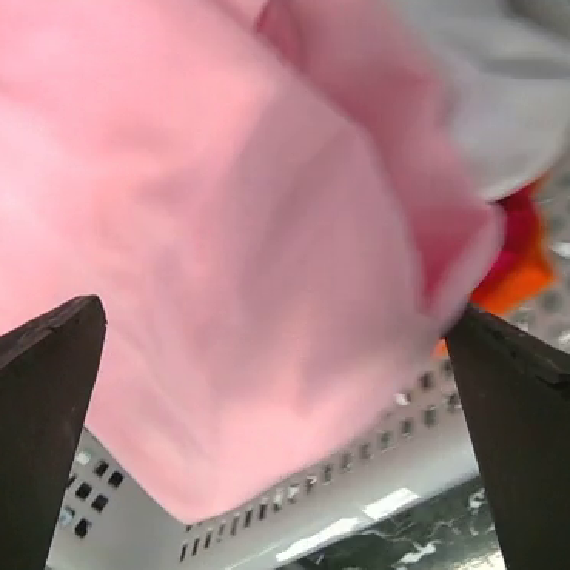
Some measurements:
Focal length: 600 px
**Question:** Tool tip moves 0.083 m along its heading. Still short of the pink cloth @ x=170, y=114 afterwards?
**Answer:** no

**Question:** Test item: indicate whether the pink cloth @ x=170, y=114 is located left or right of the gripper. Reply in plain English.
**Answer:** The lateral correction needed for the pink cloth @ x=170, y=114 is to the left.

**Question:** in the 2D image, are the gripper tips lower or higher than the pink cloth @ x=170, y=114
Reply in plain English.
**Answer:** In the 2D image, the gripper tips appear lower than the pink cloth @ x=170, y=114.

